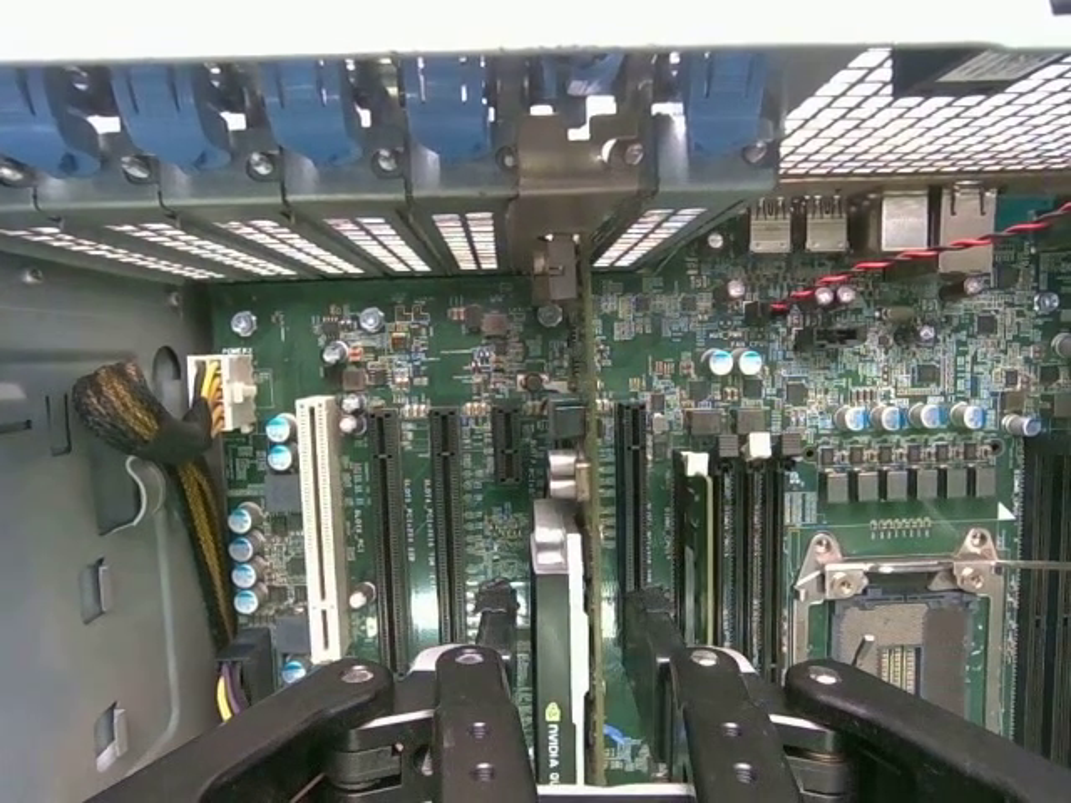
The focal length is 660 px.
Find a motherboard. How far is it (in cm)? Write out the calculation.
Pixel: (809, 460)
Edges: (234, 544), (1023, 481)
Size in the image = sqrt((1023 - 234)**2 + (544 - 481)**2) = 792 px
Physical size ~ 27.2 cm
Distance = focal length * physical size / size in the image = 660 * 27.2 / 792 = 22.7 cm
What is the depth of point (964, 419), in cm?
22.4
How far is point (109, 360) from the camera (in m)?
0.171
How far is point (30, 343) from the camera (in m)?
0.144
